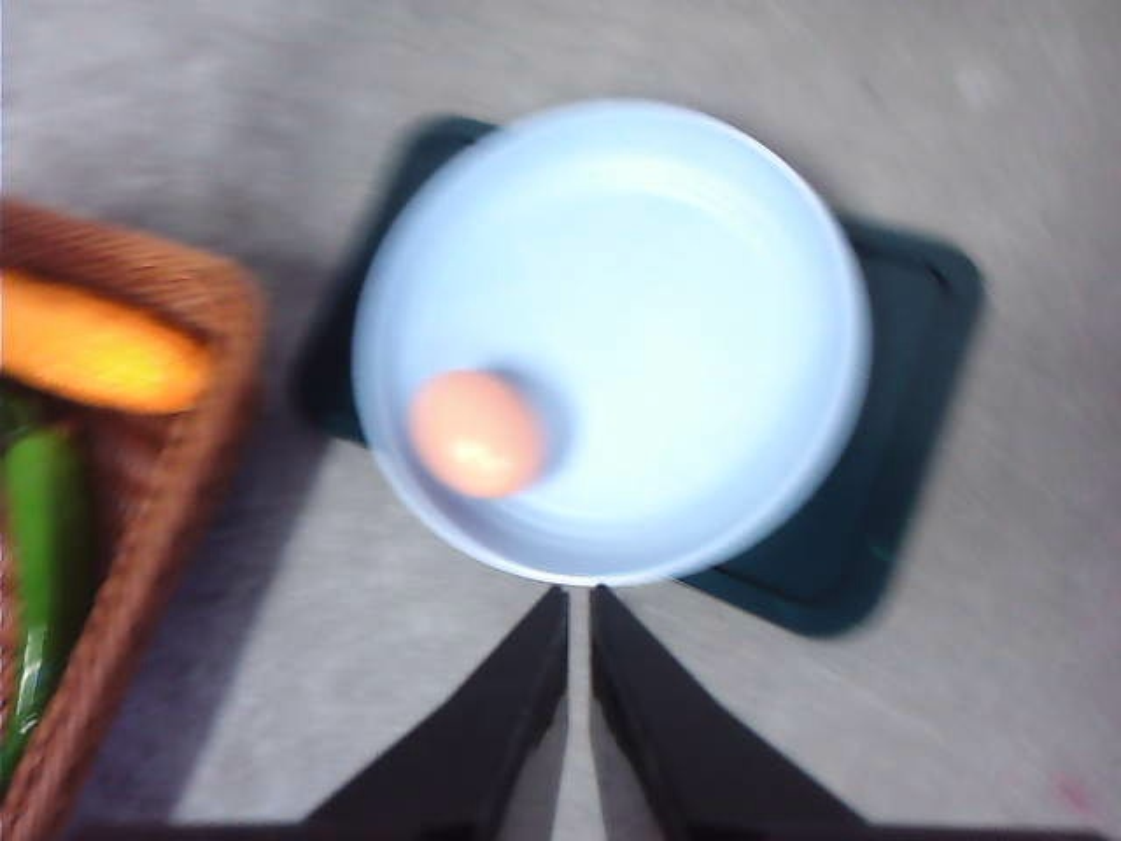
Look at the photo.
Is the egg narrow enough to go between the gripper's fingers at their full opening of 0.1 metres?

yep

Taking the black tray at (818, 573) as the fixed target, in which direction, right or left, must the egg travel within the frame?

right

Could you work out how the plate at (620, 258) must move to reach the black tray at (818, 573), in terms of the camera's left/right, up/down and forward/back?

0.071 metres right, 0.126 metres down and 0.044 metres back

